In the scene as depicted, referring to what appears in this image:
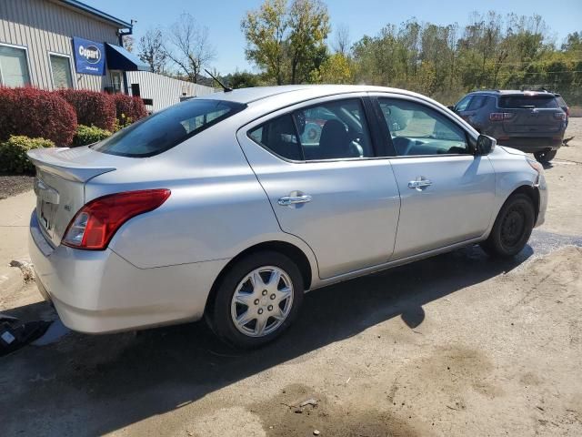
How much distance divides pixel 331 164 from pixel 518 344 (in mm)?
1850

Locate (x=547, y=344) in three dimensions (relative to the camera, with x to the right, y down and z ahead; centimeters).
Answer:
(183, 90, 326)

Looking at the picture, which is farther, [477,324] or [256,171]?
[477,324]

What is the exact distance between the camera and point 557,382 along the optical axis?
2830mm

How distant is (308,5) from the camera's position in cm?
3127

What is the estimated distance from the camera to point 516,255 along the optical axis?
196 inches

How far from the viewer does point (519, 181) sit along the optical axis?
4.45 meters

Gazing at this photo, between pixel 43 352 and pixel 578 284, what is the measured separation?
14.8 ft

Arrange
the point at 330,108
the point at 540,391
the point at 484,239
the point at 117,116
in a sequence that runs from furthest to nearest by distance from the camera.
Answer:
the point at 117,116 → the point at 484,239 → the point at 330,108 → the point at 540,391

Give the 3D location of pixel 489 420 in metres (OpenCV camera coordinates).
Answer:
(1.09, 1.11, 2.51)

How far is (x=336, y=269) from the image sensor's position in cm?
338

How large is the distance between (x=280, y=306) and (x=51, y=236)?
1517 millimetres

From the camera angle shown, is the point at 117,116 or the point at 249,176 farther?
the point at 117,116

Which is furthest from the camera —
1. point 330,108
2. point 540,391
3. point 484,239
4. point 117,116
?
point 117,116

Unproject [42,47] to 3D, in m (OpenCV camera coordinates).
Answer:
(-6.57, -4.50, 12.06)

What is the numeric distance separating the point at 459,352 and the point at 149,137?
2.58 m

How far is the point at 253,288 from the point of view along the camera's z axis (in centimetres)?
297

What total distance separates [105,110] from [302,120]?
1041 cm

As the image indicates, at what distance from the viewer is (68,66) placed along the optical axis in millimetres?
13281

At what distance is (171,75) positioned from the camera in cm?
4559

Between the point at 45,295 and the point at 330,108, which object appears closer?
the point at 45,295

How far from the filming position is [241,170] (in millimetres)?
2854

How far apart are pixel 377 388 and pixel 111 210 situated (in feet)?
6.11
